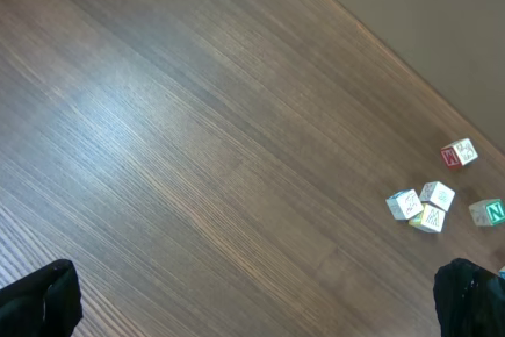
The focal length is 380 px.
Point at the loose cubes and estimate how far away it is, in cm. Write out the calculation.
Location: (435, 202)
Opposite edges: (422, 188), (452, 200)
Size in the image = √((452 − 422)² + (200 − 188)²) = 32 px
True size ≈ 4.2 cm
Distance = focal length × true size ÷ size in the image = 380 × 4.2 ÷ 32 = 49.9 cm
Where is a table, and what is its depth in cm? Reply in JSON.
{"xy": [124, 110], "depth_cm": 47.2}
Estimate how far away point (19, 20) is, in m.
0.470
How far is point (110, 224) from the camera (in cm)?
43.9
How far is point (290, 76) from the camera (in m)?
0.531
